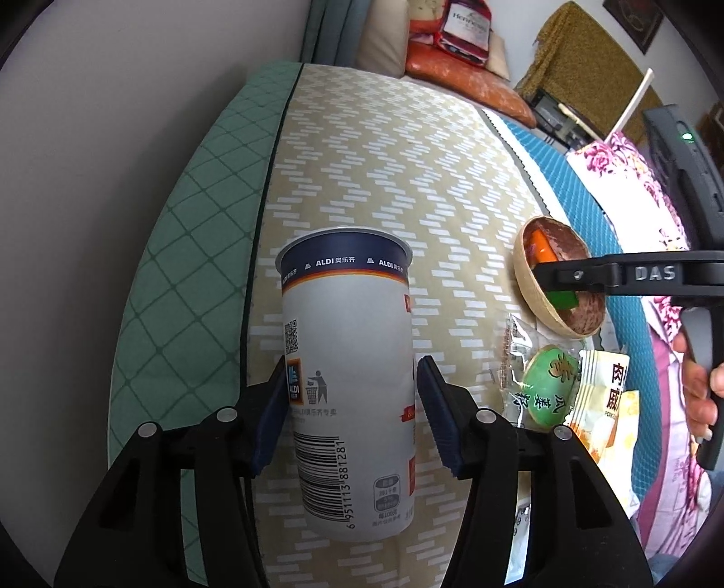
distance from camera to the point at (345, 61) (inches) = 28.1
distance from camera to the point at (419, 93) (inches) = 12.6
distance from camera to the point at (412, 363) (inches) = 3.9
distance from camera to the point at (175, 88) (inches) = 7.1
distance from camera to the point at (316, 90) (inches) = 10.3
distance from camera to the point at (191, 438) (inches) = 2.6
